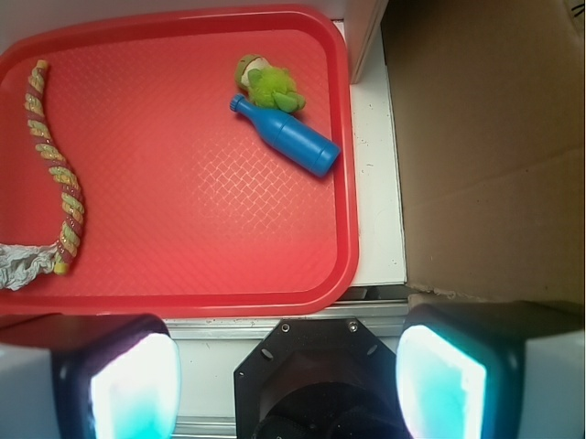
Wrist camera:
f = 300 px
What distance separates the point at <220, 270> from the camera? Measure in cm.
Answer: 29.0 centimeters
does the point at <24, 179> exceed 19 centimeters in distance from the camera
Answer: yes
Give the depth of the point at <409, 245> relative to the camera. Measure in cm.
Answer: 27.5 centimeters
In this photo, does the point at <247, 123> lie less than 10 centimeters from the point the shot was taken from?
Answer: no
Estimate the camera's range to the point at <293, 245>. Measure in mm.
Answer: 290 millimeters
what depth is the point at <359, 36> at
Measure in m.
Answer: 0.259 meters
